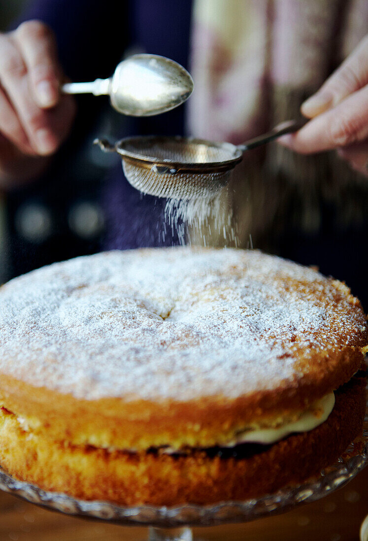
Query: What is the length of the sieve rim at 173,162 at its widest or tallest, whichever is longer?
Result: 7.3 centimetres
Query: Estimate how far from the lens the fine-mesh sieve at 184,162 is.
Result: 39.5 centimetres
